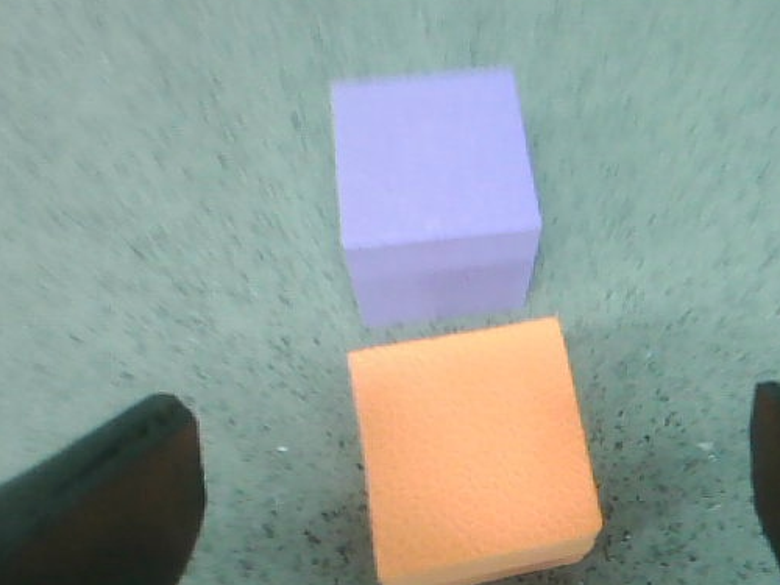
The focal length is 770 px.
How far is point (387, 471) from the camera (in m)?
0.181
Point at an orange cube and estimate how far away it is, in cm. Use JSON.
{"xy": [473, 456], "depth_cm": 18.3}
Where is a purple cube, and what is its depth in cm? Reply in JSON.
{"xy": [434, 184], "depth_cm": 21.7}
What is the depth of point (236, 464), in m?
0.240
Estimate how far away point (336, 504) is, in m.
0.235
